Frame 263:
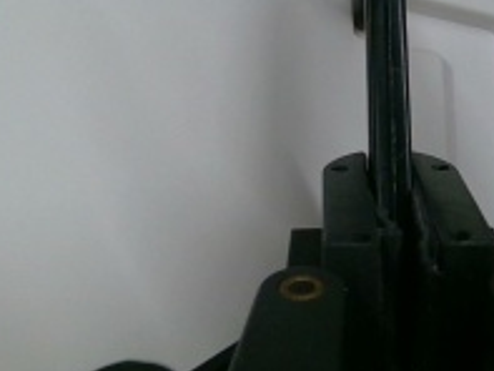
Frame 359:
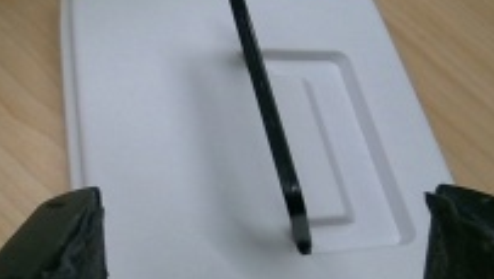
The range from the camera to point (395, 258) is 22.8 centimeters.
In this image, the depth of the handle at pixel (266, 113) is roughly 20.8 centimeters.
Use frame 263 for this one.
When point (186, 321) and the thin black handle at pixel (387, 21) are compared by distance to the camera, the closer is the thin black handle at pixel (387, 21).
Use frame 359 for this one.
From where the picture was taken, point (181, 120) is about 23.5 centimeters away.
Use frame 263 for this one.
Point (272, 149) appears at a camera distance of 17.4 centimeters.
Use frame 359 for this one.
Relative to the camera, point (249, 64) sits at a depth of 22.4 centimeters.
